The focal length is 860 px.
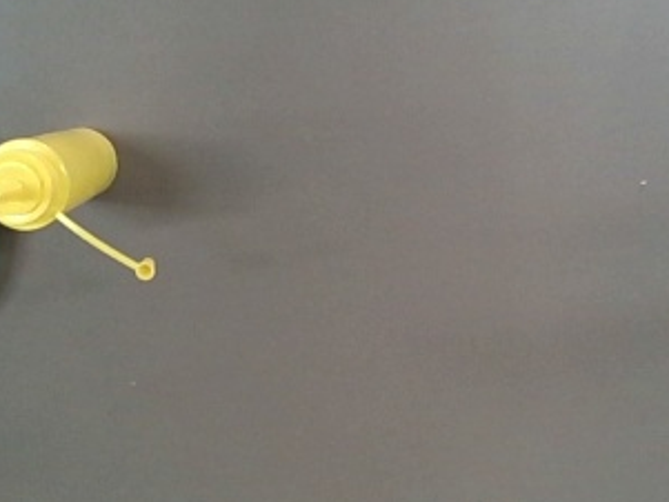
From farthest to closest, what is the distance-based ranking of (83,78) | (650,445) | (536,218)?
(650,445)
(536,218)
(83,78)

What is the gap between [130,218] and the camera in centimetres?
58.1

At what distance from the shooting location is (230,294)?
0.596m

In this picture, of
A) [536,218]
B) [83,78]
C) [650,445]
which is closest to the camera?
[83,78]

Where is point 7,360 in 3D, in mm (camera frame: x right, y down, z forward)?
(-231, 78, 598)

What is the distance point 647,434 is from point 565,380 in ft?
0.242

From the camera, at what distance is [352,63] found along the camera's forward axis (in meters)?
0.568

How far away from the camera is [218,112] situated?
569 mm

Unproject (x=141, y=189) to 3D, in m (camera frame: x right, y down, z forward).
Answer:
(-0.131, -0.042, 0.577)

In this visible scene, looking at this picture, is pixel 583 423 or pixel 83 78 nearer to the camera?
pixel 83 78

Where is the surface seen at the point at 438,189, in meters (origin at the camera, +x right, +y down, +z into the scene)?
(0.070, -0.042, 0.589)

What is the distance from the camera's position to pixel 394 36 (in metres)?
0.566

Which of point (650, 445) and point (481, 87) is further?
point (650, 445)

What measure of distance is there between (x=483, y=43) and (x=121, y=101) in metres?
0.244

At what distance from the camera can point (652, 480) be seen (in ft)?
2.105

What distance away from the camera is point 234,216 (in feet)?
1.917

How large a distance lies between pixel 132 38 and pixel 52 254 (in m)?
0.158

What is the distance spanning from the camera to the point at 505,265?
0.602 metres

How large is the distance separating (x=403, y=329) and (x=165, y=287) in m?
0.168

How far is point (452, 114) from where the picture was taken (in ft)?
1.899

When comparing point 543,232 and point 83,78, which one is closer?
point 83,78

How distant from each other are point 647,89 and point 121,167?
0.357 metres

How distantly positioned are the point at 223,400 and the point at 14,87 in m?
0.259
